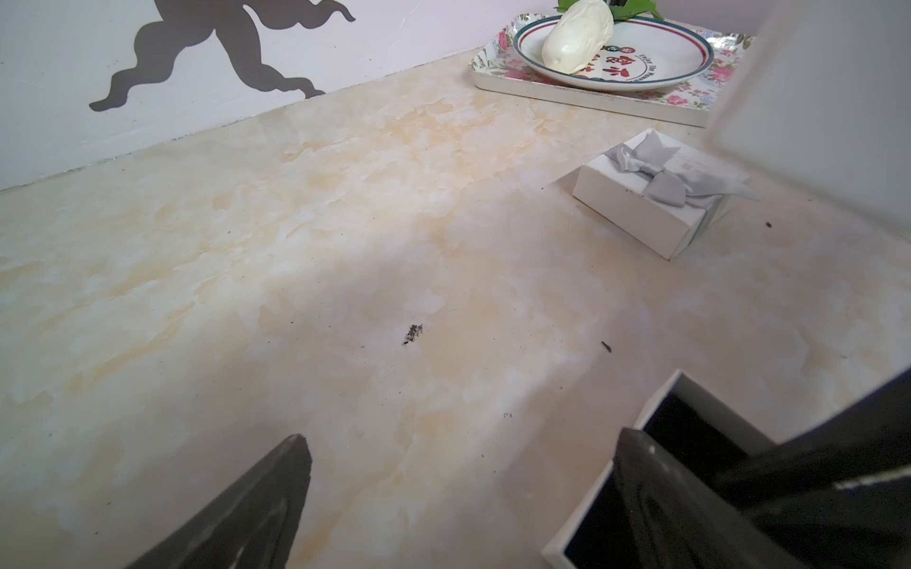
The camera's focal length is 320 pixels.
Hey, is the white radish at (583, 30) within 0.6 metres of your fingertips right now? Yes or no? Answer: Yes
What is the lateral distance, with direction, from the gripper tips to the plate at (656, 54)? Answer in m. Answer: 0.225 metres to the right
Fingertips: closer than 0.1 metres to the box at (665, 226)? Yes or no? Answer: No
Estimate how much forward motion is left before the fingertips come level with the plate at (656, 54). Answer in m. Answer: 0.367 metres
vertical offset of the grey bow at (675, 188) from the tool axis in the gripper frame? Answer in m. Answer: 0.043 metres up
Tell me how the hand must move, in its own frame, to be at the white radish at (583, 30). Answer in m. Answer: 0.119 metres to the right, 0.143 metres up, 0.307 metres forward
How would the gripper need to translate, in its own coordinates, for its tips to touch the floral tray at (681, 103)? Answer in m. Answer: 0.217 metres to the right, 0.084 metres up, 0.284 metres forward
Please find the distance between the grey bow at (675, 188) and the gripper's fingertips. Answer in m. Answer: 0.191 metres
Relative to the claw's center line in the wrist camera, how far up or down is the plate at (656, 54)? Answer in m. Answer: 0.131 metres up
